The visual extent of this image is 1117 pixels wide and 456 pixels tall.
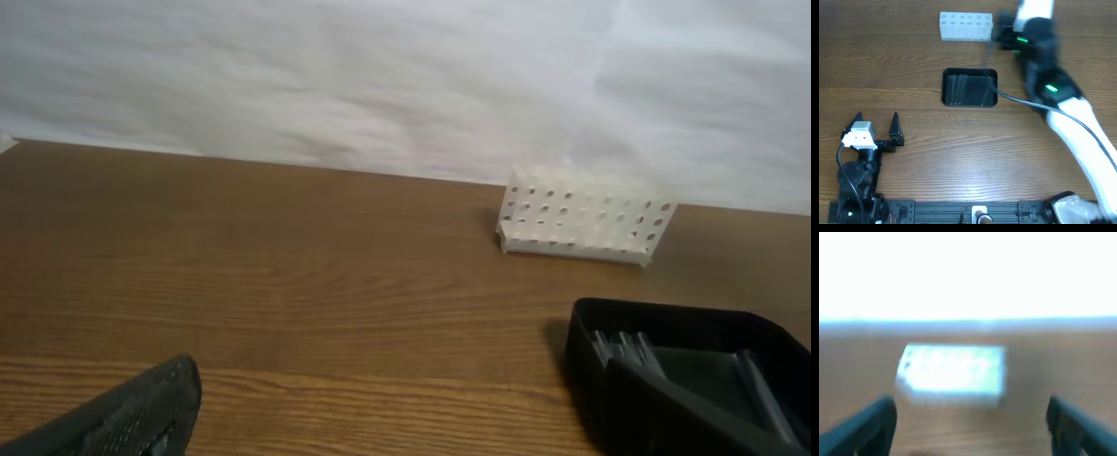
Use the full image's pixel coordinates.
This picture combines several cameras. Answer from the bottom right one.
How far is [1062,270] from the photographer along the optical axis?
0.37 metres

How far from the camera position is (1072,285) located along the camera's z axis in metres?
0.39

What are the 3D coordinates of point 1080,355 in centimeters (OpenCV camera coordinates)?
(24.3, 2.5, 43.2)

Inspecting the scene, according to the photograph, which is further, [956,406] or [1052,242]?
[956,406]

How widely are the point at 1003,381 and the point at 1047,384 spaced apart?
8.8cm

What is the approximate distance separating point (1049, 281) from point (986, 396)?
0.833ft

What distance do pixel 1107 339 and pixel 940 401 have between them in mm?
393

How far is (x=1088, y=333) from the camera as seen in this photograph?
464mm

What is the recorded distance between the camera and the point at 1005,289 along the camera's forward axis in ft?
1.37

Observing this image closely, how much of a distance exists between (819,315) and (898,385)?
0.30 meters

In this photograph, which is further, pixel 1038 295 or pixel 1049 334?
pixel 1049 334

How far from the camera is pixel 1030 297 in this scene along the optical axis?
42.7cm

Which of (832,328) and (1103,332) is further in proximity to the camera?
(832,328)

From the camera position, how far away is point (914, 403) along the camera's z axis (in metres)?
0.42

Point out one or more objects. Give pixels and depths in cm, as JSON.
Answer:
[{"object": "rack", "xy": [953, 372], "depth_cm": 34.8}]

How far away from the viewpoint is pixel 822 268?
42.1 cm

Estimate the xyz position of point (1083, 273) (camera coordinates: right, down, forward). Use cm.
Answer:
(21.5, -13.1, 37.0)

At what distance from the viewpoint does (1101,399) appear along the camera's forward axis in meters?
0.37
